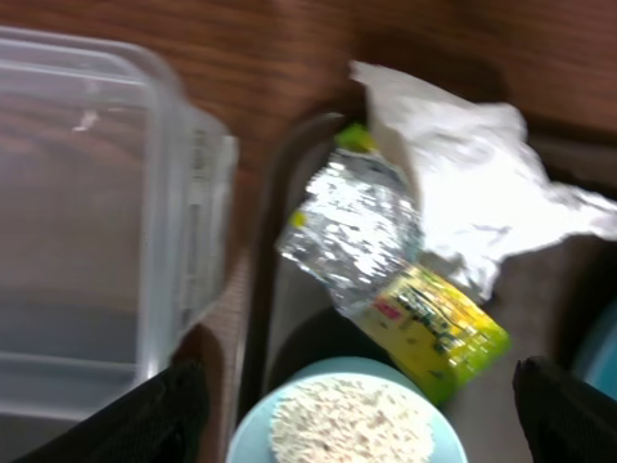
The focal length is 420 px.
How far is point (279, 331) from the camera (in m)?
0.241
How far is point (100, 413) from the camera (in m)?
0.066
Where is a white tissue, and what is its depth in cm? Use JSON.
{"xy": [496, 211], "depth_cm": 21.5}
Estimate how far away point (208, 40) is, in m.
0.227
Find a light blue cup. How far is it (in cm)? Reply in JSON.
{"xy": [256, 425], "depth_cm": 22.1}
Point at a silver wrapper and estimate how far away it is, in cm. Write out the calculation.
Location: (350, 237)
Edge pixels: (310, 183), (400, 271)
Apparent size = √((400 - 310)² + (271 - 183)²) = 126 px
True size ≈ 6.6 cm
Distance from the camera = focal length × true size / apparent size = 420 × 6.6 / 126 = 22.0 cm
